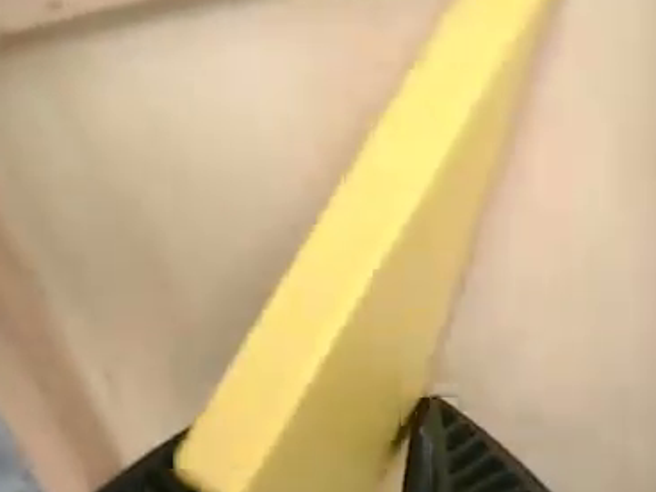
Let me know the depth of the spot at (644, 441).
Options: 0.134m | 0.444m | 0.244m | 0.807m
0.134m
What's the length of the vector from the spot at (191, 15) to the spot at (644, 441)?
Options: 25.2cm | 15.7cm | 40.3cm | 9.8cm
9.8cm
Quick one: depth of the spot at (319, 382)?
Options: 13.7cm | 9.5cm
9.5cm
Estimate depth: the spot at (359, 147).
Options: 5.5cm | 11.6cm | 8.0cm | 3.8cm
11.6cm
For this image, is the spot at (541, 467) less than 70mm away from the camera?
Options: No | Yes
No
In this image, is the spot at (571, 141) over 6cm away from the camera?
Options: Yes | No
Yes
